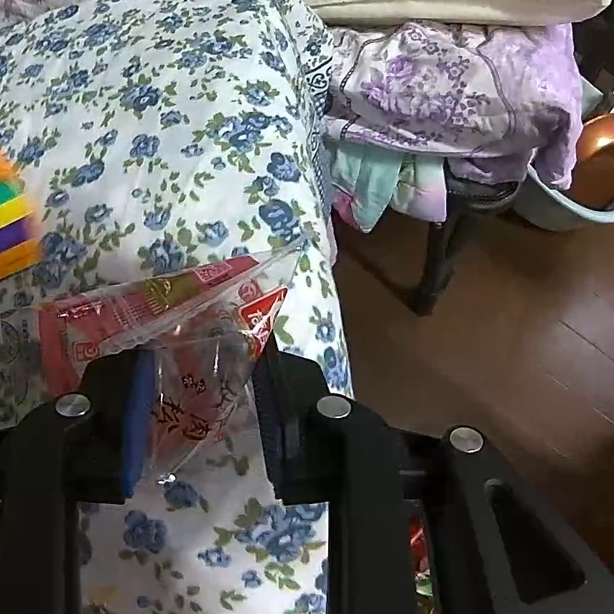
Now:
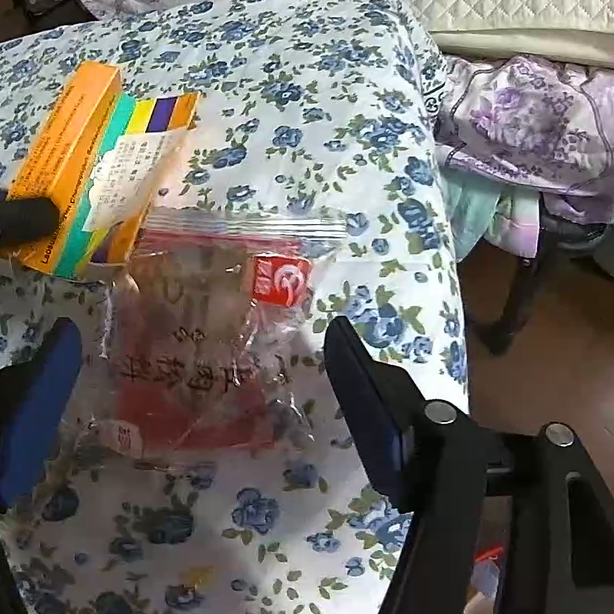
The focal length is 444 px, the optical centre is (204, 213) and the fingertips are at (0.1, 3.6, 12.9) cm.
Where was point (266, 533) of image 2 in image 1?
[158, 552]
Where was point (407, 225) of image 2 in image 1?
[269, 228]
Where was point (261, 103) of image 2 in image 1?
[120, 112]
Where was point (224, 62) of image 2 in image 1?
[85, 71]
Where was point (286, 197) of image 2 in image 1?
[143, 213]
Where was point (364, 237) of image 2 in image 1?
[223, 247]
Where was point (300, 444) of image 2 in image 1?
[176, 469]
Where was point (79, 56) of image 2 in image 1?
out of view
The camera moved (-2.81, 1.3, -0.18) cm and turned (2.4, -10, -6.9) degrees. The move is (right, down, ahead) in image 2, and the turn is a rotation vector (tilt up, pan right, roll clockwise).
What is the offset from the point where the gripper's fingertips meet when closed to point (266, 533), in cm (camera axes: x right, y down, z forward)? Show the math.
Match in image 1: (158, 552)
Lens distortion: too large to triangulate
Depth ≈ 11.0 cm
Right of the camera ≈ 1.9 cm
Down from the camera ≈ 9.9 cm
From the fingertips = (right, down, depth) - fingertips = (1.9, 9.9, 11.0) - (0.1, 3.6, 12.9) = (1.8, 6.3, -1.9) cm
Would closing now pinch that exact spot? no
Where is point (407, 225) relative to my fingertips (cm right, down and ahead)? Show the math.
Match in image 1: (269, 228)
Lens distortion: too large to triangulate
Depth ≈ 16.3 cm
Right of the camera ≈ 8.1 cm
Down from the camera ≈ 0.5 cm
From the fingertips = (right, down, depth) - fingertips = (8.1, 0.5, 16.3) - (0.1, 3.6, 12.9) = (8.0, -3.1, 3.4) cm
Would closing now pinch that exact spot? no
